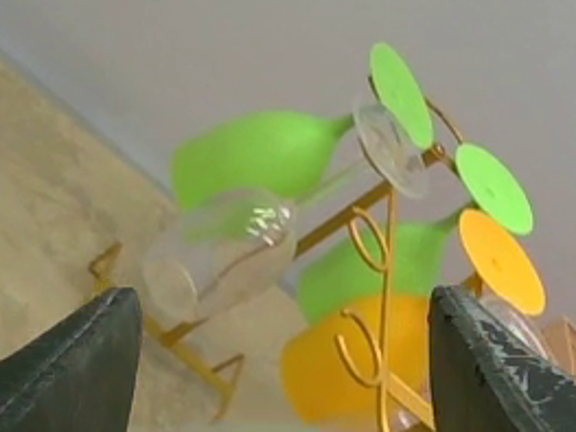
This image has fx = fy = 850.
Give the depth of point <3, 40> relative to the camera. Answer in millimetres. The camera sees point <3, 40> at a depth of 800mm.
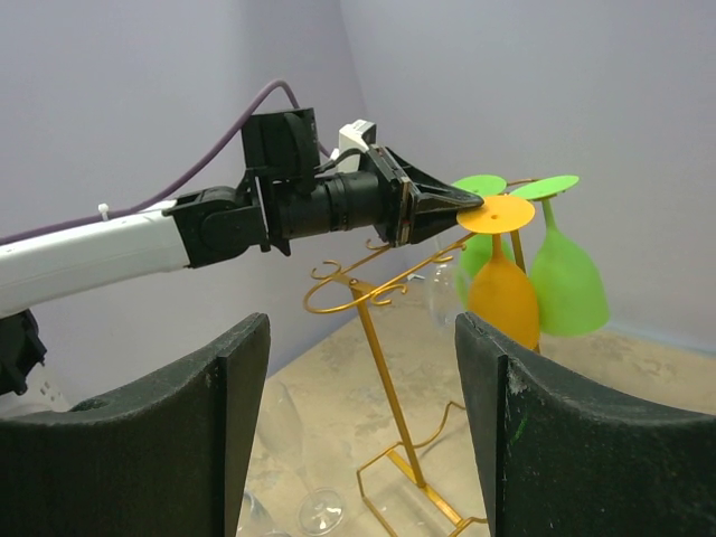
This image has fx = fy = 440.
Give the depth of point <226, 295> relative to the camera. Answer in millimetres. The camera sees point <226, 295> at a depth of 865mm.
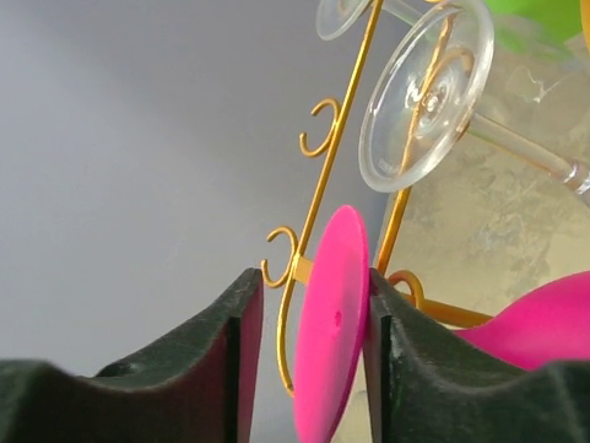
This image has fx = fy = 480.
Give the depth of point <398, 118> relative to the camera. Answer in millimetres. The camera sees point <398, 118> at a depth of 176mm.
